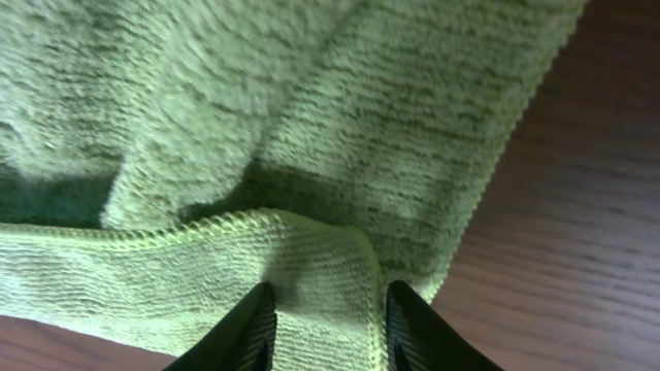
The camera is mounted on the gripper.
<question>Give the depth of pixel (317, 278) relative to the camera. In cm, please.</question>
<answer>9.7 centimeters.</answer>
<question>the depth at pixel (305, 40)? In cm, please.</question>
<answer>6.6 centimeters.</answer>
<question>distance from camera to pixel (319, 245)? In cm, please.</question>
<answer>9.2 centimeters.</answer>
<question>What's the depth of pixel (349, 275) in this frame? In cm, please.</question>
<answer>9.5 centimeters.</answer>
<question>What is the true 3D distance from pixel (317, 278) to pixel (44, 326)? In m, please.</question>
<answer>0.155 meters.</answer>
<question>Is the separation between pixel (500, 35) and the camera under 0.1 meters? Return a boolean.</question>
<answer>True</answer>
